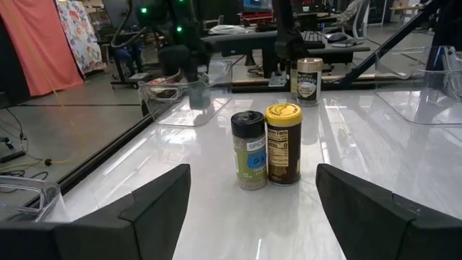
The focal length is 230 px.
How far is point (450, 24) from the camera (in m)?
0.58
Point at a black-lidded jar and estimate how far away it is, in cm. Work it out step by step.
Location: (248, 151)
Endpoints: (247, 110), (251, 189)
Size in the image = √((251 − 247)² + (189 − 110)²) = 79 px
Physical size ≈ 11.2 cm
Distance = focal length × physical size ÷ size in the image = 230 × 11.2 ÷ 79 = 32.6 cm
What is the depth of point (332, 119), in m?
0.52
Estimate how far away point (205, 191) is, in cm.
34.6
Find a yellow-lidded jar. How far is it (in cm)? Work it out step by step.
Location: (284, 144)
Endpoints: (283, 102), (283, 183)
Size in the image = 183 − 102 = 81 px
Physical size ≈ 11.5 cm
Distance = focal length × physical size ÷ size in the image = 230 × 11.5 ÷ 81 = 32.7 cm
